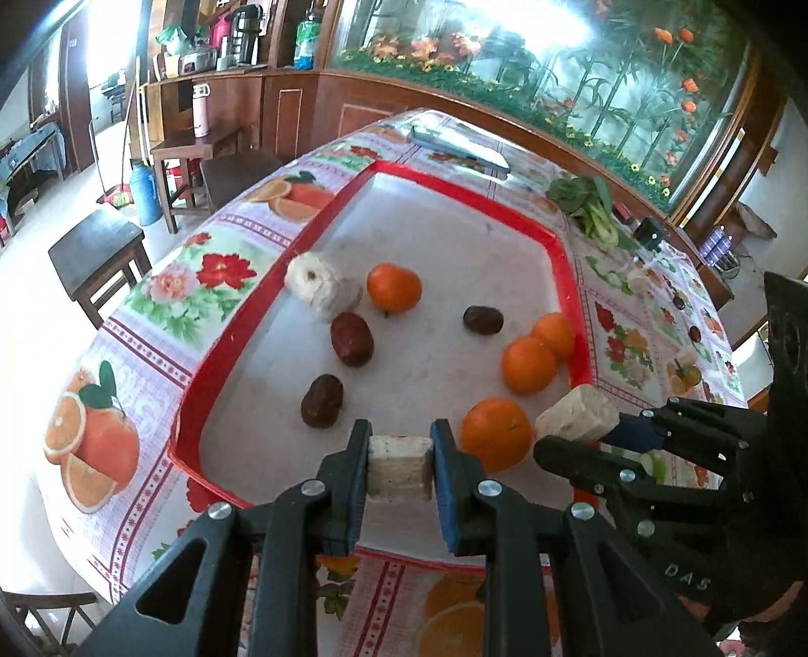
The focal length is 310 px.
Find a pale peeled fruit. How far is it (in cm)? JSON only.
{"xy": [312, 279], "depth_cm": 15.6}
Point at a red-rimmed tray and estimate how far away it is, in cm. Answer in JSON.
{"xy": [517, 233], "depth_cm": 28.8}
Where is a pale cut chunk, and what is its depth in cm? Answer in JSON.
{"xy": [399, 462], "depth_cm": 10.4}
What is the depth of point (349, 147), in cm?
32.0
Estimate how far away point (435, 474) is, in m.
0.10
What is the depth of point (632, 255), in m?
0.41
